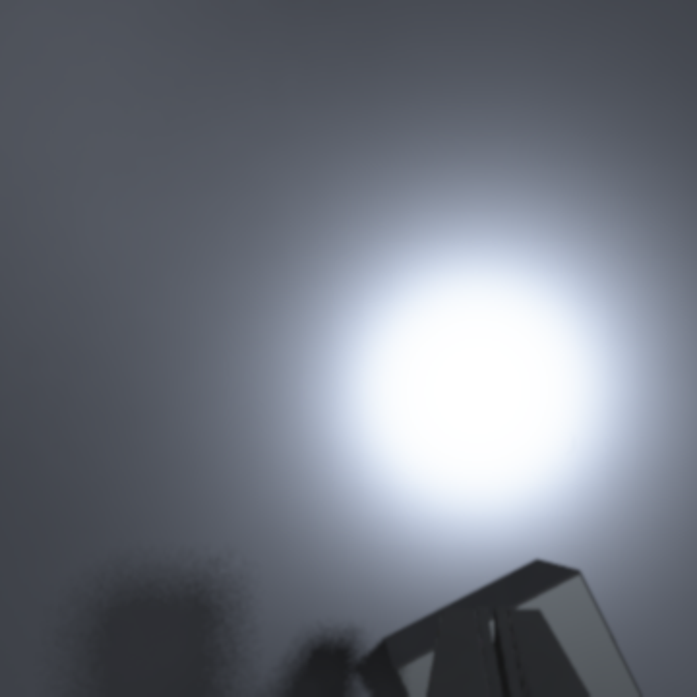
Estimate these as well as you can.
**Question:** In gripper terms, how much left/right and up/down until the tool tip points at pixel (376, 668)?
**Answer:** Left by 0.7 inches / down by 2.7 inches

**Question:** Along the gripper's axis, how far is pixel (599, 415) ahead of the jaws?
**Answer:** About 4.8 inches

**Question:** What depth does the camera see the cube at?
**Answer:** About 6.8 inches

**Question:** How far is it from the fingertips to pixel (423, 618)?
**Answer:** About 4.4 inches

